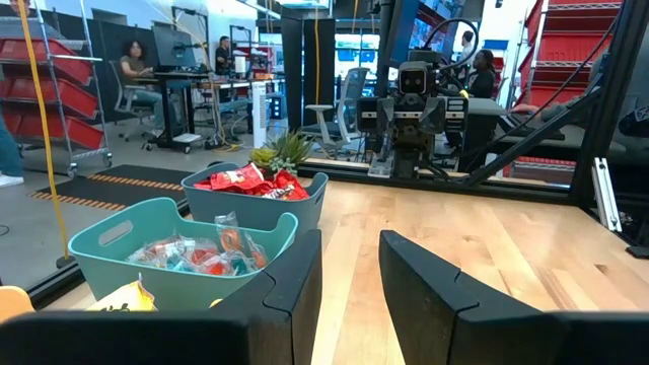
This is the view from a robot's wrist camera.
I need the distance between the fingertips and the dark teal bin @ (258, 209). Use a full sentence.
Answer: The dark teal bin @ (258, 209) sits 13.5 inches from the gripper's fingertips.
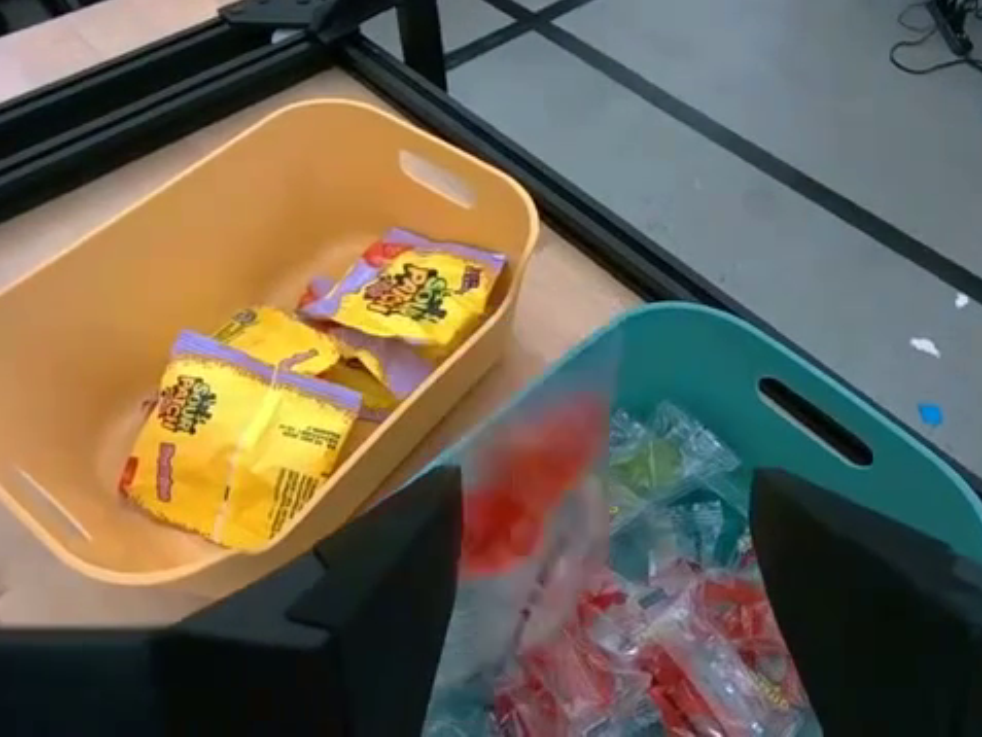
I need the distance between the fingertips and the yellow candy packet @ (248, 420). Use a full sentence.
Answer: The yellow candy packet @ (248, 420) sits 7.9 inches from the gripper's fingertips.
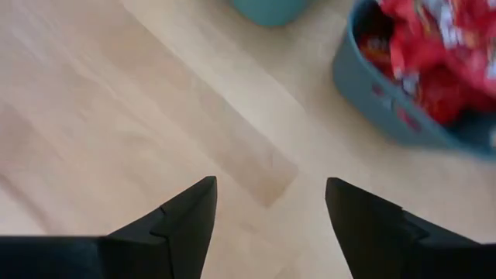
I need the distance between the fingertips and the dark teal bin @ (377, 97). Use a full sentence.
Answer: The dark teal bin @ (377, 97) sits 4.8 inches from the gripper's fingertips.
